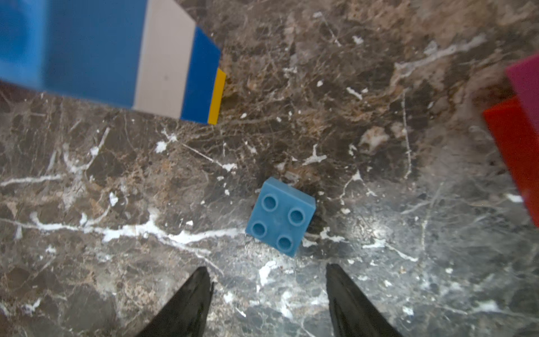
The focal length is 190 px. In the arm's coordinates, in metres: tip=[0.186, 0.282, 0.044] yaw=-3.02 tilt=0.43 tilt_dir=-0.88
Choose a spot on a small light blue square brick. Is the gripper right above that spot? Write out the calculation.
Small light blue square brick: at (280, 217)
Where the gripper would land: (276, 257)
Error right in the image ≈ 0.003 m
Error up in the image ≈ 0.023 m
Image right, in the arm's axes = (cos(yaw), sin(yaw)) = (cos(-3.02), sin(-3.02)) = (-0.993, -0.121)
Image up, in the arm's axes = (-sin(yaw), cos(yaw)) = (0.121, -0.993)
Move = error right × image right + error up × image up = 0.003 × (-0.993, -0.121) + 0.023 × (0.121, -0.993) = (0.000, -0.023) m
Target = tip + move = (0.186, 0.282) + (0.000, -0.023) = (0.186, 0.259) m
Length of the move = √(0.000² + (-0.023)²) = 0.023 m
Lined up (within 0.02 m)? 0.023 ≥ 0.02, so no
